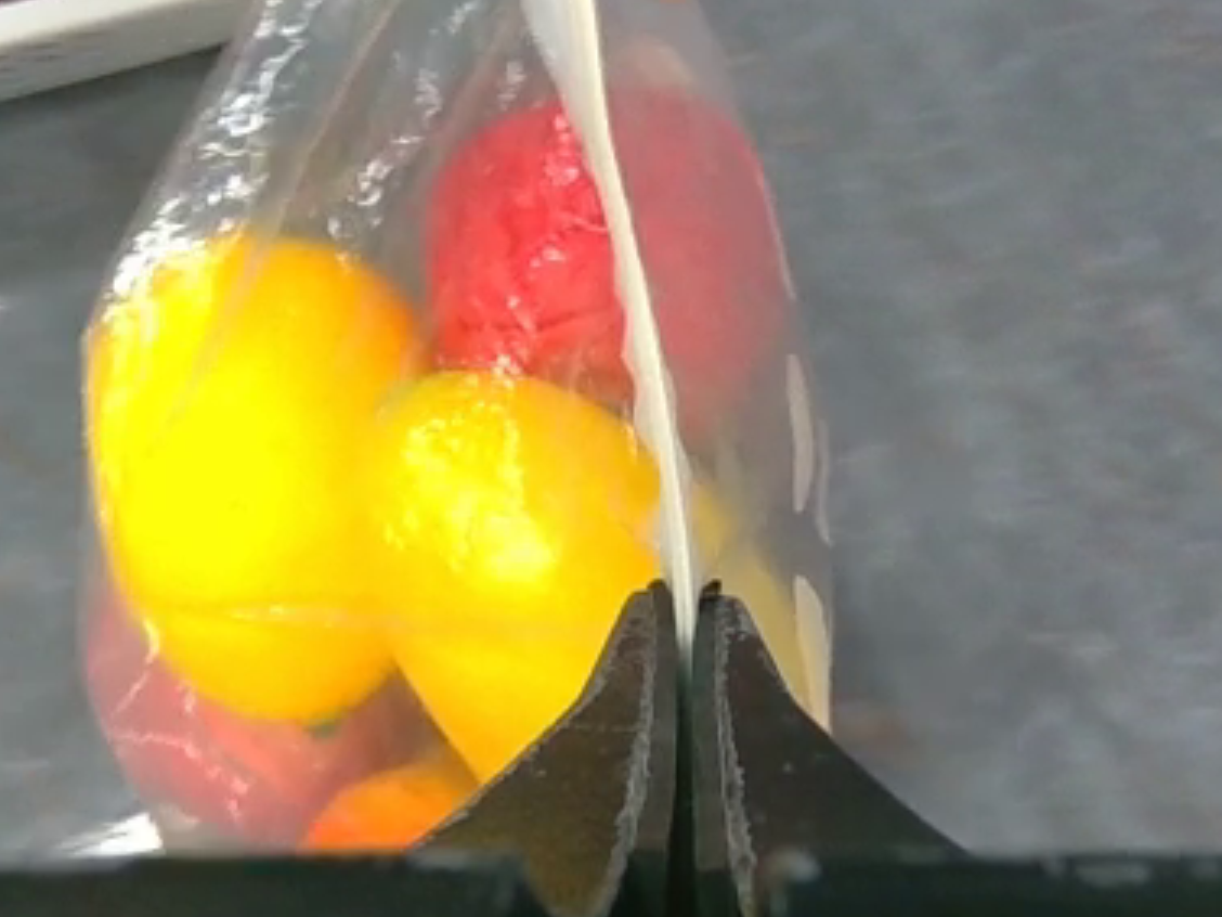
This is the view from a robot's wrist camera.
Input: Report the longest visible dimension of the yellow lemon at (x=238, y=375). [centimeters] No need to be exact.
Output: 7 centimeters.
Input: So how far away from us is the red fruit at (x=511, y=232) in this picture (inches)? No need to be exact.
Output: 8 inches.
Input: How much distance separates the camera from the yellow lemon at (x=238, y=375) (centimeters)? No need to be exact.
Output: 20 centimeters.
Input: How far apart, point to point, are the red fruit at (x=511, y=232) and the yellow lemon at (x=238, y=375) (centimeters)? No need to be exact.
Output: 5 centimeters.
